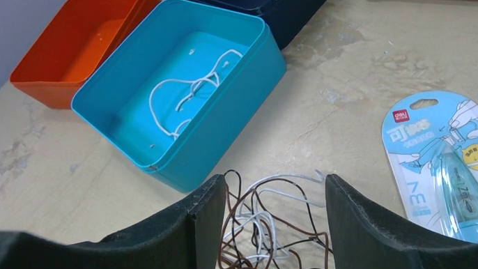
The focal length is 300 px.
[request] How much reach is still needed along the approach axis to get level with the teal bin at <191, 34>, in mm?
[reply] About 307 millimetres
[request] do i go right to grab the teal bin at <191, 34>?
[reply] No
